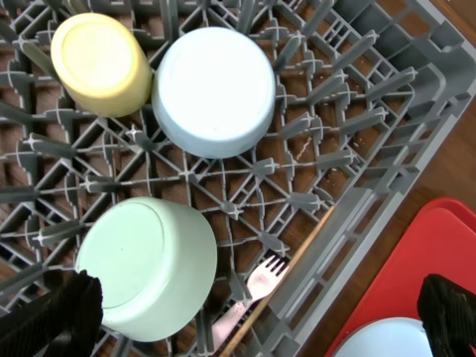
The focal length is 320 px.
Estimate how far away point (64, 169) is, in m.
0.323
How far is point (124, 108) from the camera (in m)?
0.265
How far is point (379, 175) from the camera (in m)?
0.347
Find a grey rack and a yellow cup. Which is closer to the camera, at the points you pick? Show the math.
Grey rack: at (377, 65), depth ~ 38.6 cm
Yellow cup: at (99, 62), depth ~ 22.0 cm
Depths: 22.0 < 38.6
Closer: yellow cup
